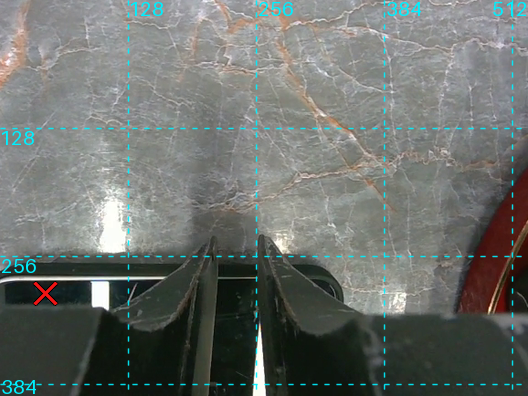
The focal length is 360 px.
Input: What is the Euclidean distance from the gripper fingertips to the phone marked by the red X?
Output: 8.0 cm.
